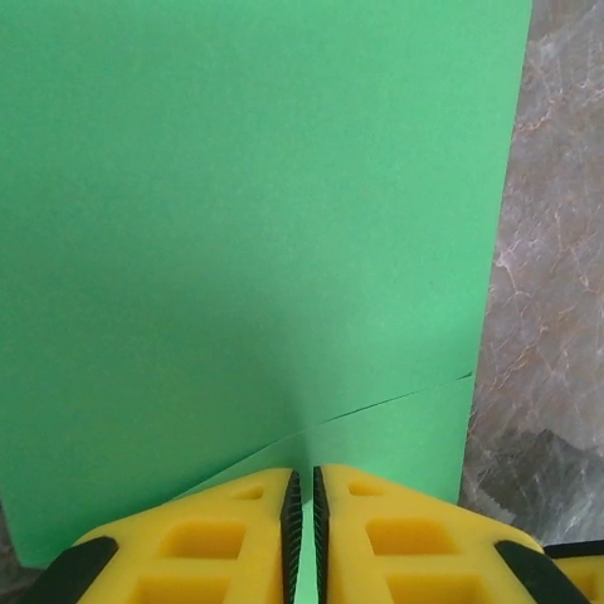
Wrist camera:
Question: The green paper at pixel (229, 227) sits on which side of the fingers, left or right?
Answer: Left.

